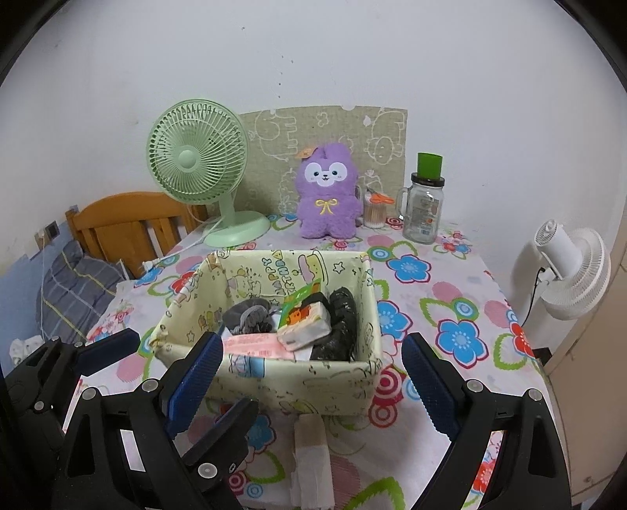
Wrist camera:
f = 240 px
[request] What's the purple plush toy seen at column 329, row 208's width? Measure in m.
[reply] 0.118m
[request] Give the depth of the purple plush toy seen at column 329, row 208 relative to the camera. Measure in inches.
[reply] 18.8in
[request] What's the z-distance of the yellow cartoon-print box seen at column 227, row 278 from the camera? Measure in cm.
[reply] 30.5cm
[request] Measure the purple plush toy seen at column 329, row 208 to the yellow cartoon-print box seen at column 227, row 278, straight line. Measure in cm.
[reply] 26.5cm
